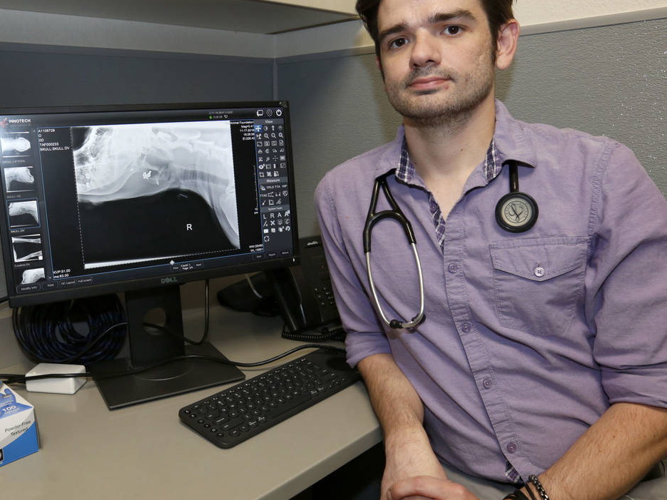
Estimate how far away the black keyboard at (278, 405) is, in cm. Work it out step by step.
Edges: (195, 432), (349, 365)
Actual size: about 27.8 cm
Apparent size = sqrt((349 - 195)^2 + (432 - 365)^2) = 168 px
Focal length: about 590 px
Distance from the camera = focal length * actual size / apparent size = 590 * 27.8 / 168 = 97.6 cm
